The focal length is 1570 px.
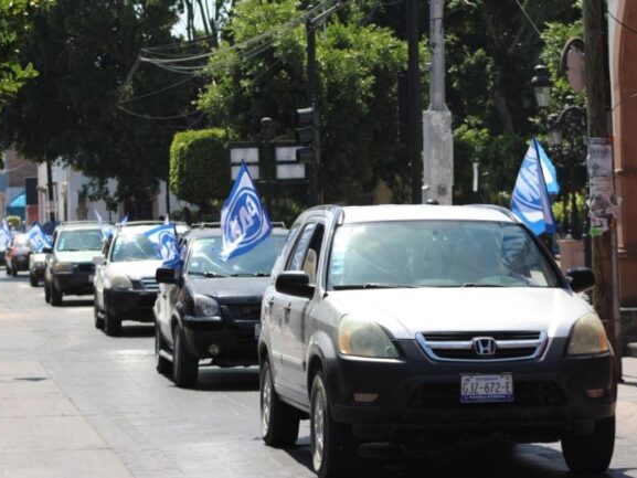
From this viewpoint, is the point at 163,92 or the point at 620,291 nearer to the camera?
the point at 620,291

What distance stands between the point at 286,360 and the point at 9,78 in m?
5.76

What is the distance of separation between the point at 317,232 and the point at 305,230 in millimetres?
479

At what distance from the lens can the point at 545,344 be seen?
9.63m

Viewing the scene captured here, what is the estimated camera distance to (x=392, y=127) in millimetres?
45358

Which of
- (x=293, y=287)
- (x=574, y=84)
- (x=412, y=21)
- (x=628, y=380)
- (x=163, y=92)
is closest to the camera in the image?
(x=293, y=287)

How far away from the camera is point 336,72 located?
41997mm

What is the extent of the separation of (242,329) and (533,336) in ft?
24.3

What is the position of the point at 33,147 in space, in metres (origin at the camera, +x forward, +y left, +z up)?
(59.32, 10.72, 3.45)

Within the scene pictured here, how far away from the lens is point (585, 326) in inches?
389

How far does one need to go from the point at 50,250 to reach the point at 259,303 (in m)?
20.9

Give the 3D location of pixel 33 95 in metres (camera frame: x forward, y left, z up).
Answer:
(57.91, 10.47, 5.28)

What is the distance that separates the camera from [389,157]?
46265 mm

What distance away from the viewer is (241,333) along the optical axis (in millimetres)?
16773

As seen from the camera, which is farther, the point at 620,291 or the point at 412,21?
the point at 412,21

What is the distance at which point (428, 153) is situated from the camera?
998 inches

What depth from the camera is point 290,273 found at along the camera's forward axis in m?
10.7

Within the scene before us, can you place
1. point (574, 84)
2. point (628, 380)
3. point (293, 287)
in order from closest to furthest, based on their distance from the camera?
point (293, 287) → point (628, 380) → point (574, 84)

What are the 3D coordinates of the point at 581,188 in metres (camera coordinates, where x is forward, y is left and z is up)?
(52.80, -8.83, 1.71)

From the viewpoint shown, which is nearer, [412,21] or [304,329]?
[304,329]

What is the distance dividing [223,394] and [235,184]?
171 inches

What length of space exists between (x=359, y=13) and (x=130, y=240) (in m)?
19.3

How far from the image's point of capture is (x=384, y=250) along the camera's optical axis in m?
10.9
